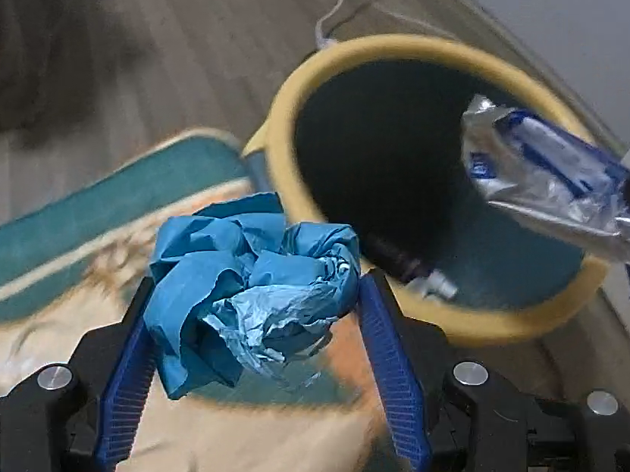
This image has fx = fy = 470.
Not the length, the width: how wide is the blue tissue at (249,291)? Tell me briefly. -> Looks like 50 millimetres.
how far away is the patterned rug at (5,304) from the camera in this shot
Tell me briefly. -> Maybe 232 millimetres.
